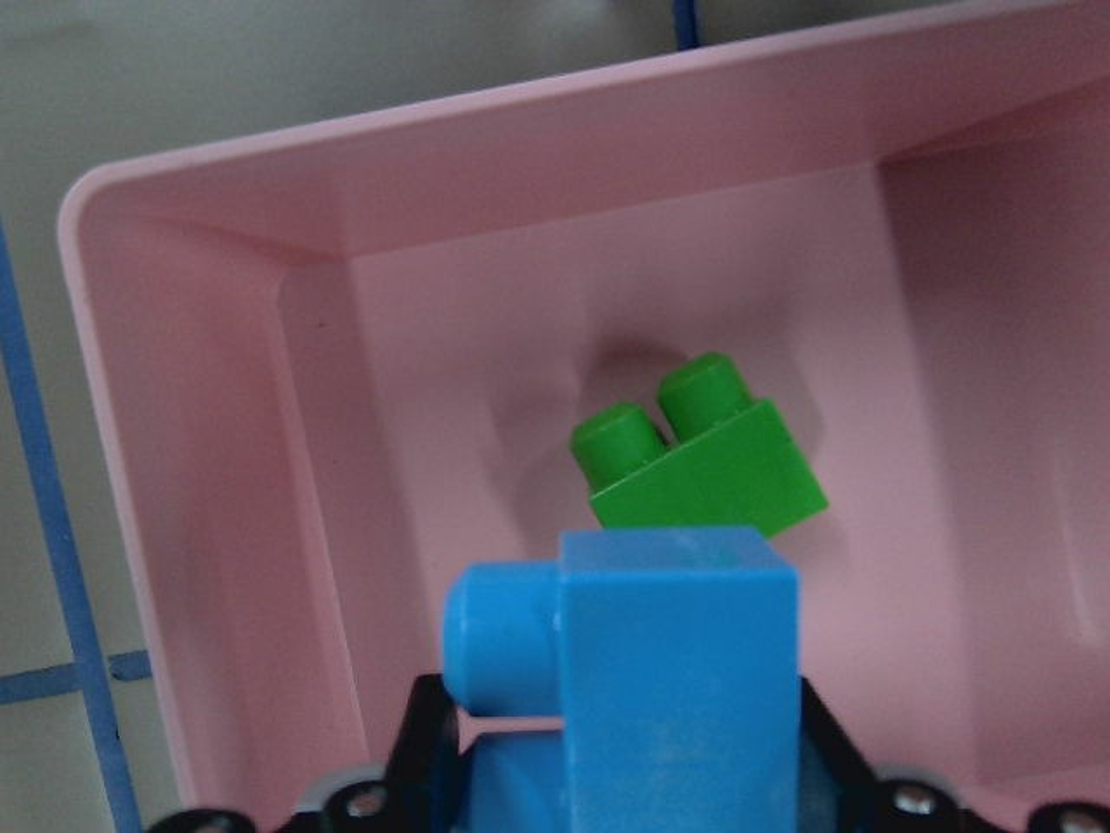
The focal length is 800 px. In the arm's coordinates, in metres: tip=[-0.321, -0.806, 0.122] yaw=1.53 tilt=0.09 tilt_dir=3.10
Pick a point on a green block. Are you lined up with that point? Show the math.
Green block: at (734, 469)
Where the gripper would land: (621, 708)
Gap right in the image ≈ 0.040 m
Gap up in the image ≈ 0.041 m
Image right, in the arm's axes = (cos(yaw), sin(yaw)) = (cos(1.53), sin(1.53)) = (0.041, 0.999)
Image up, in the arm's axes = (-sin(yaw), cos(yaw)) = (-0.999, 0.041)
Move = gap right · image right + gap up · image up = 0.040 · (0.041, 0.999) + 0.041 · (-0.999, 0.041) = (-0.039, 0.042) m
Goal = tip + move = (-0.321, -0.806) + (-0.039, 0.042) = (-0.360, -0.764) m
Distance to move = √((-0.039)² + 0.042²) = 0.057 m
Lined up (within 0.02 m)? 0.057 ≥ 0.02, so no
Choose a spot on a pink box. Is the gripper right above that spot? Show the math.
Pink box: at (356, 321)
Where the gripper would land: (621, 708)
Gap right in the image ≈ -0.082 m
Gap up in the image ≈ 0.091 m
Image right, in the arm's axes = (cos(yaw), sin(yaw)) = (cos(1.53), sin(1.53)) = (0.041, 0.999)
Image up, in the arm's axes = (-sin(yaw), cos(yaw)) = (-0.999, 0.041)
Move = gap right · image right + gap up · image up = -0.082 · (0.041, 0.999) + 0.091 · (-0.999, 0.041) = (-0.094, -0.078) m
Goal = tip + move = (-0.321, -0.806) + (-0.094, -0.078) = (-0.415, -0.884) m
Distance to move = √((-0.094)² + (-0.078)²) = 0.122 m
Lined up (within 0.02 m)? 0.122 ≥ 0.02, so no
